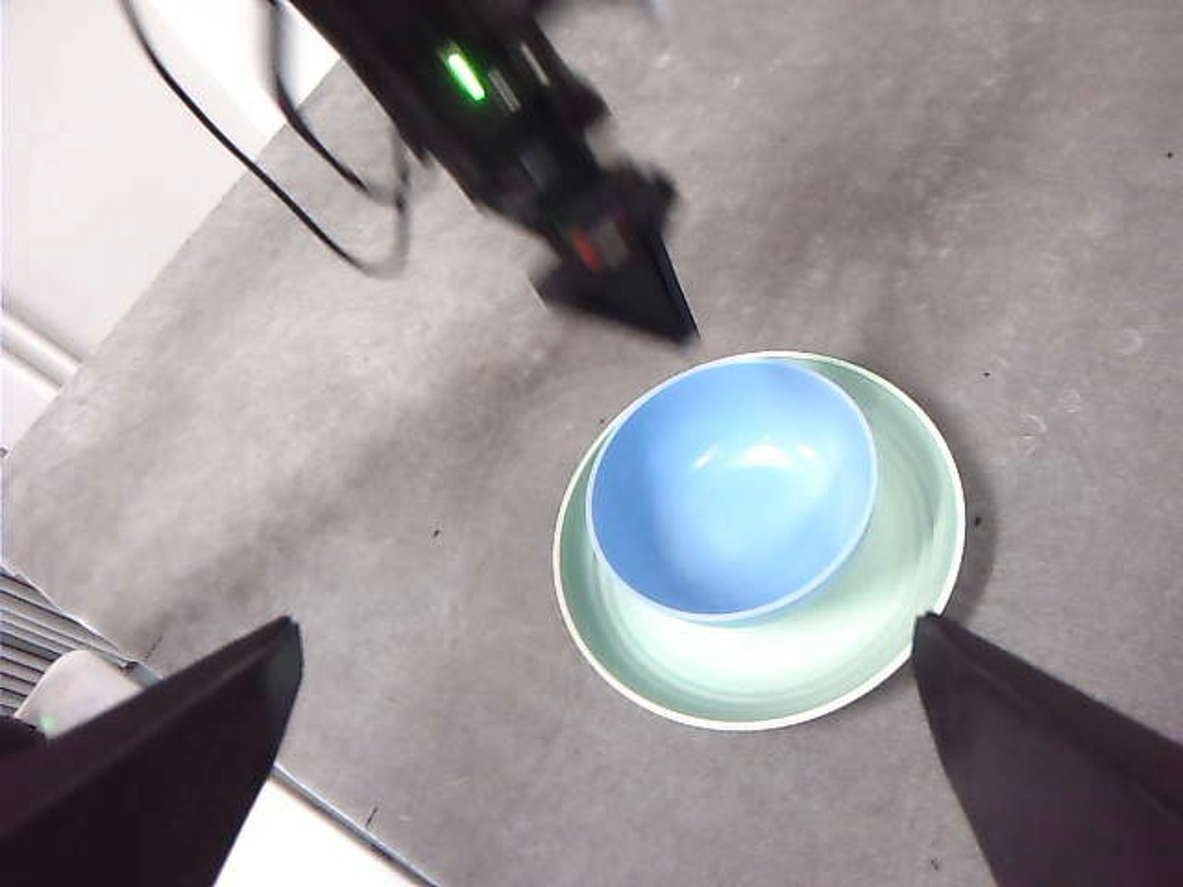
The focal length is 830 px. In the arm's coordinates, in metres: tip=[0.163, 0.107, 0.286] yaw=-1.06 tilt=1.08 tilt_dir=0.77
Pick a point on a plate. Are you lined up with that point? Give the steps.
Plate: pixel (869, 638)
Going straight down, the gripper lands: below the image
Error right in the image ~ 0.010 m
Error up in the image ~ 0.104 m
Image right, in the arm's axes = (cos(yaw), sin(yaw)) = (cos(-1.06), sin(-1.06)) = (0.489, -0.872)
Image up, in the arm's axes = (-sin(yaw), cos(yaw)) = (0.872, 0.489)
Move = error right * image right + error up * image up = 0.010 * (0.489, -0.872) + 0.104 * (0.872, 0.489) = (0.096, 0.042) m
Goal = tip + move = (0.163, 0.107) + (0.096, 0.042) = (0.259, 0.149) m
Length of the move = sqrt(0.096**2 + 0.042**2) = 0.105 m
Lined up (within 0.02 m)? 0.105 >= 0.02, so no
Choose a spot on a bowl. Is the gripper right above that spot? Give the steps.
Bowl: pixel (732, 485)
Going straight down, the gripper lands: below the image
Error right in the image ~ -0.044 m
Error up in the image ~ 0.200 m
Image right, in the arm's axes = (cos(yaw), sin(yaw)) = (cos(-1.06), sin(-1.06)) = (0.489, -0.872)
Image up, in the arm's axes = (-sin(yaw), cos(yaw)) = (0.872, 0.489)
Move = error right * image right + error up * image up = -0.044 * (0.489, -0.872) + 0.200 * (0.872, 0.489) = (0.153, 0.136) m
Goal = tip + move = (0.163, 0.107) + (0.153, 0.136) = (0.316, 0.243) m
Length of the move = sqrt(0.153**2 + 0.136**2) = 0.205 m
Lined up (within 0.02 m)? 0.205 >= 0.02, so no
